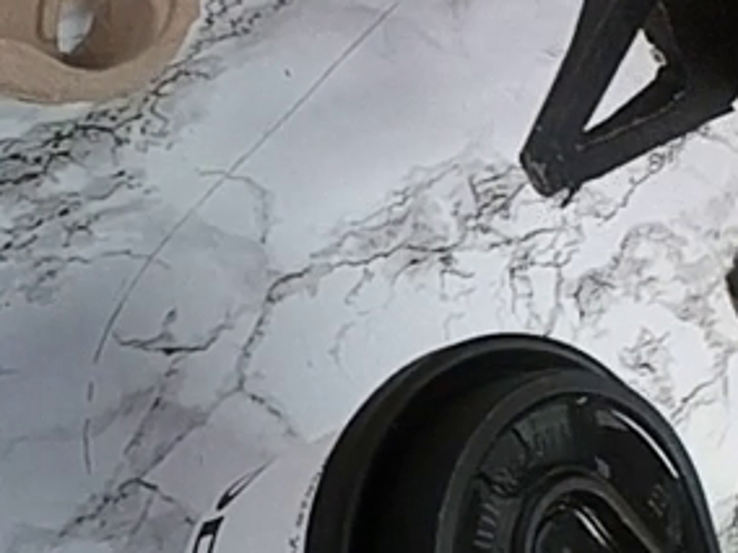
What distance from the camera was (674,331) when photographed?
1.182 feet

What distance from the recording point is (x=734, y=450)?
0.36m

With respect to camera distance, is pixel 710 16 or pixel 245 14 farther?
pixel 245 14

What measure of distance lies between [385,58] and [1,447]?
19.5 centimetres

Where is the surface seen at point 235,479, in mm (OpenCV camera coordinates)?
(-37, 57, 239)

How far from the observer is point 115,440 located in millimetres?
224

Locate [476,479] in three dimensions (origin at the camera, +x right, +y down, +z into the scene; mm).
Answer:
(17, 31, 131)

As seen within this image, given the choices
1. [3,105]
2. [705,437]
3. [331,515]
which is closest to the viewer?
[331,515]

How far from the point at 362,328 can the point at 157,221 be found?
0.07m

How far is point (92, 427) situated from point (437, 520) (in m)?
0.13

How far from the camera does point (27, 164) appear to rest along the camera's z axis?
0.23 metres

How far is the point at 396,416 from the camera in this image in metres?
0.14

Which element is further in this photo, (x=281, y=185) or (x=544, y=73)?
(x=544, y=73)

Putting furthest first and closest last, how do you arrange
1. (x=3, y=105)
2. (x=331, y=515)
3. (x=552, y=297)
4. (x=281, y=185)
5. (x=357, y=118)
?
(x=552, y=297), (x=357, y=118), (x=281, y=185), (x=3, y=105), (x=331, y=515)

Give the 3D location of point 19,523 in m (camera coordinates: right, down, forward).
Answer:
(-0.088, 0.062, 0.204)

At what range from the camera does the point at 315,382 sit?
0.26 metres

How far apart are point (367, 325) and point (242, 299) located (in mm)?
43

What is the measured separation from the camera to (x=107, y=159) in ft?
0.82

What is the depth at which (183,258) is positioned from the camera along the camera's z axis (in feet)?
0.83

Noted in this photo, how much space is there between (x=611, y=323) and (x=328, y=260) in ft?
0.42

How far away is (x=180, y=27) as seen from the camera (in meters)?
0.22

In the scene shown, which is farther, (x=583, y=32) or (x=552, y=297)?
(x=552, y=297)

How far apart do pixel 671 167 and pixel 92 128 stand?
0.882ft
